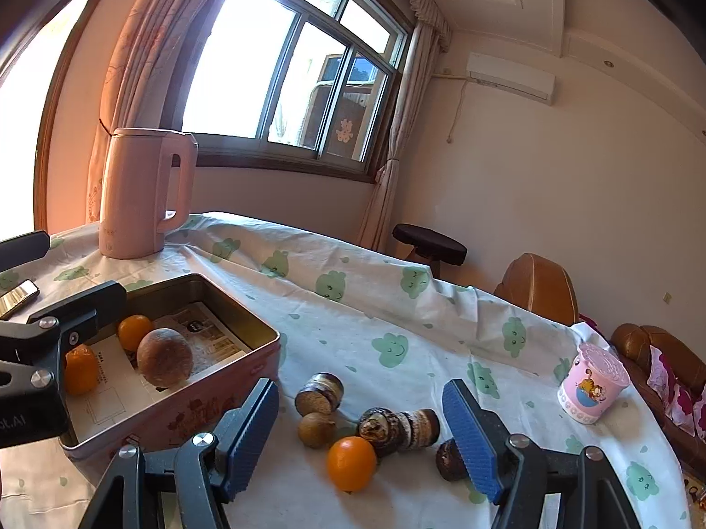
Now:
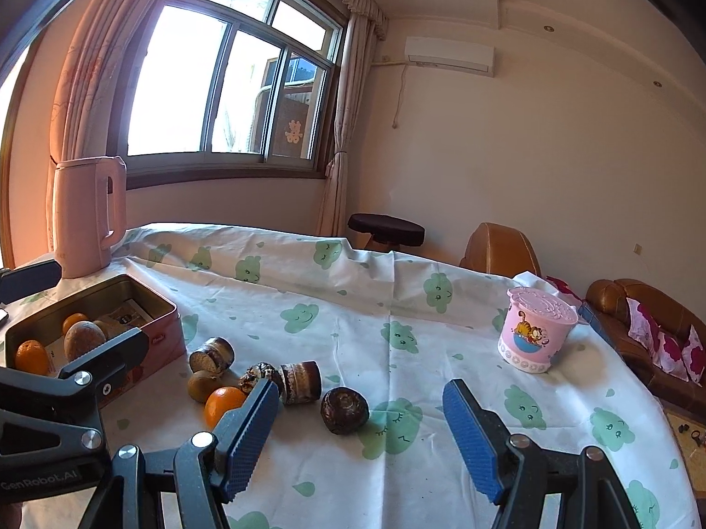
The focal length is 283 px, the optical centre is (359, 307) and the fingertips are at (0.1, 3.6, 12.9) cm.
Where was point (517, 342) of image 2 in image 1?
[579, 396]
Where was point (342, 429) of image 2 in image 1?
[454, 477]
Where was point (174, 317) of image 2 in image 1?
[277, 345]
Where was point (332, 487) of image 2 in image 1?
out of view
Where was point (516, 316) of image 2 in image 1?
[583, 373]
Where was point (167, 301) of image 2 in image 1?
[252, 314]
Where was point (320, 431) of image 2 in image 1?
[434, 478]
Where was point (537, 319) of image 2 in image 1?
[601, 379]
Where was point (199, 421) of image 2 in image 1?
[313, 468]
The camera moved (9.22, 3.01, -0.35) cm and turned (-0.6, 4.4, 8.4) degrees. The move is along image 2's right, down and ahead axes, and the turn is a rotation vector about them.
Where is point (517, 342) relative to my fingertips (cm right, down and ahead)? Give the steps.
Match in image 1: (579, 396)
Lens distortion: too large to triangulate
Depth ≈ 30.8 cm
Right of the camera ≈ 19.6 cm
Down from the camera ≈ 4.3 cm
From the fingertips = (right, down, depth) - fingertips = (19.6, 4.3, 30.8) - (0.1, 3.6, 12.9) = (19.5, 0.7, 17.9) cm
Is that point where the fingertips would close? no
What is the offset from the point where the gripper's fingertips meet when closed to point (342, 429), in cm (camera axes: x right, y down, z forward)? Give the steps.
Match in image 1: (454, 477)
Lens distortion: too large to triangulate
Depth ≈ 19.3 cm
Right of the camera ≈ -1.2 cm
Down from the camera ≈ 8.9 cm
From the fingertips = (right, down, depth) - fingertips = (-1.2, 8.9, 19.3) - (0.1, 3.6, 12.9) = (-1.3, 5.3, 6.4) cm
Is that point where the fingertips would close? no
